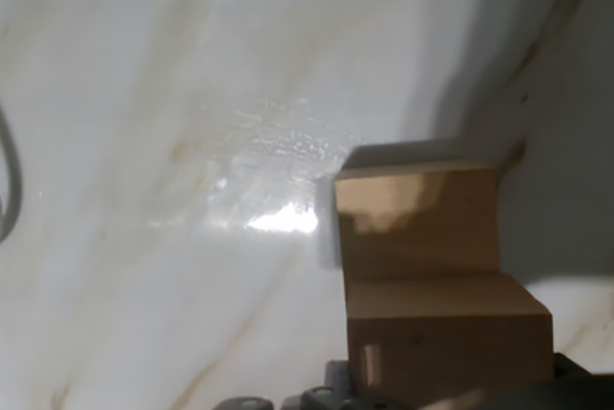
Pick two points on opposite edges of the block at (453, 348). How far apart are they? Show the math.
Real size ~ 5.3 cm
Edge pixels: (350, 354), (551, 343)
Apparent size = sqrt((551 - 350)**2 + (354 - 343)**2) = 201 px
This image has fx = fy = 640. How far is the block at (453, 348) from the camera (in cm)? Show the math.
Depth = focal length * real size / apparent size = 640 * 5.3 / 201 = 16.9 cm
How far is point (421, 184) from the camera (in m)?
0.239
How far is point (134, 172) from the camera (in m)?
0.304
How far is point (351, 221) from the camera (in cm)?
24.3
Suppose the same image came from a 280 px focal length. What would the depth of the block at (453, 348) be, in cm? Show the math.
Depth = focal length * real size / apparent size = 280 * 5.3 / 201 = 7.4 cm
